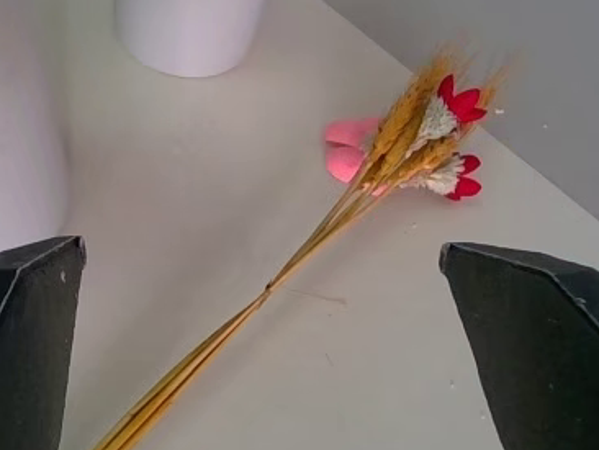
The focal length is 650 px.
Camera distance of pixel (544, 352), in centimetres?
8.2
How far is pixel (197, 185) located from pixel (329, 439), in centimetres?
12.1
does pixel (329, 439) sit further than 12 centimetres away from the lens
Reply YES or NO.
YES
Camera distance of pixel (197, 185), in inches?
11.4
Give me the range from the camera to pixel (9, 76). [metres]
0.175
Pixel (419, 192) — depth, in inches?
12.7
